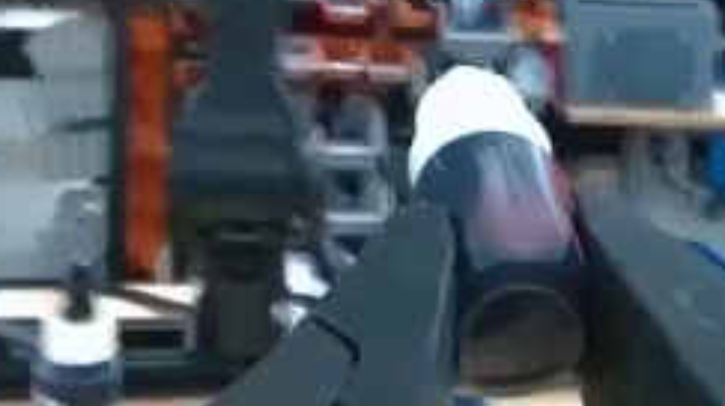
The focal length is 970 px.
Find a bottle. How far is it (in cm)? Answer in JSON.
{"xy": [76, 359], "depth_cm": 38.7}
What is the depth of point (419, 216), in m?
0.10
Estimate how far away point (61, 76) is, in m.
2.54
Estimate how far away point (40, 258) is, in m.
2.47
